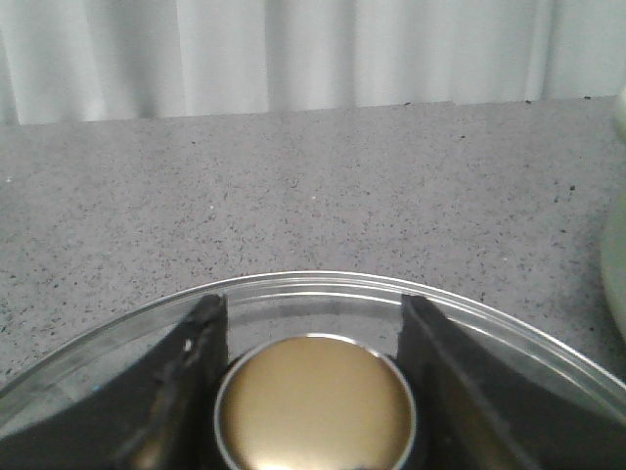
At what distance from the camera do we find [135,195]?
372 mm

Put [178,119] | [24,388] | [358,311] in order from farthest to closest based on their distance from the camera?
[178,119], [358,311], [24,388]

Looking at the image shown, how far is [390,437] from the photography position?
0.276 feet

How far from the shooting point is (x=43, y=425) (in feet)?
0.212

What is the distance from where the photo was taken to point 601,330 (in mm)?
227

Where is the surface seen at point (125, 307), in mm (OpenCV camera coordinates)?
(-100, 49, 257)

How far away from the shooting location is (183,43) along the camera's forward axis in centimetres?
49.0

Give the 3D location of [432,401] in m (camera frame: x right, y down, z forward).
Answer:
(0.022, 0.035, 0.091)

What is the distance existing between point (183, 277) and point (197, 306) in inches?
7.18

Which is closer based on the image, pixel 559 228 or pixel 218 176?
pixel 559 228

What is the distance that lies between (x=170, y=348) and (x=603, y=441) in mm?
67

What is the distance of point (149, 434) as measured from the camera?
0.218 ft

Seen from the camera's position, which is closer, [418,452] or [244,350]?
[418,452]

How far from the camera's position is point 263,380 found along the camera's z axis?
3.65 inches

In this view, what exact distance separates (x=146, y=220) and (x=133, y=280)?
7.0cm

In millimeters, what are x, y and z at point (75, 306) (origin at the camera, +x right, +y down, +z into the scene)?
(-127, 49, 260)

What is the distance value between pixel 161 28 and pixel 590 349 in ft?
1.512

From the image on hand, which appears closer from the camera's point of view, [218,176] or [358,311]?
[358,311]

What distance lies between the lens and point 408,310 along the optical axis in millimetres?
105

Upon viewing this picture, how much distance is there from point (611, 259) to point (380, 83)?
36.4 centimetres

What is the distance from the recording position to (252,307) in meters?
0.252

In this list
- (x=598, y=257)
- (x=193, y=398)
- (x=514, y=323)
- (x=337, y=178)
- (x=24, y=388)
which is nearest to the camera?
(x=193, y=398)

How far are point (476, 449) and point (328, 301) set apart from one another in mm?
184
